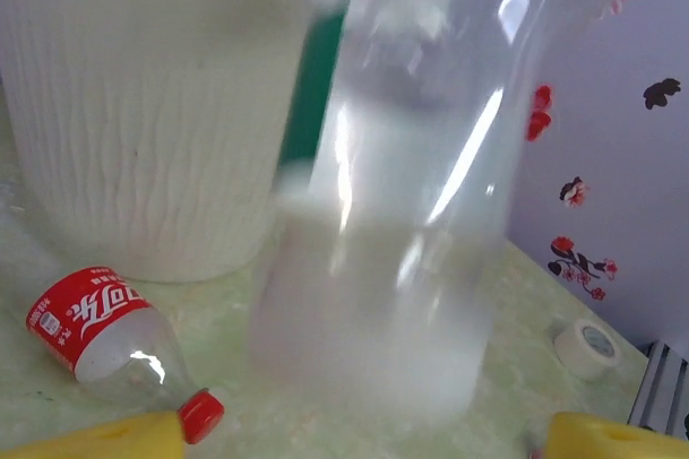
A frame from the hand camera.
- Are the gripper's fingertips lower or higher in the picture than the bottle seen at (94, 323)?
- In the picture, the gripper's fingertips appear lower than the bottle seen at (94, 323).
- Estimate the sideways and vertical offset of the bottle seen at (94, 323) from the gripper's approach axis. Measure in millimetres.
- To line the gripper up with the bottle seen at (94, 323) in its own frame, it should move 163 mm to the left and 87 mm down.
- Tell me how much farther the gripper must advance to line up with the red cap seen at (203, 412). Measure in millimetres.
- Around 122 mm forward.
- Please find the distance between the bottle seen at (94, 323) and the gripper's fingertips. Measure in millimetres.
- That's about 234 mm.
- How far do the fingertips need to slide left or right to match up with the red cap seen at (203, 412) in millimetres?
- For the red cap seen at (203, 412): 97 mm to the left.
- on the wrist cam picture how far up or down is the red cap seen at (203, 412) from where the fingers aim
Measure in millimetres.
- Target offset 136 mm down.
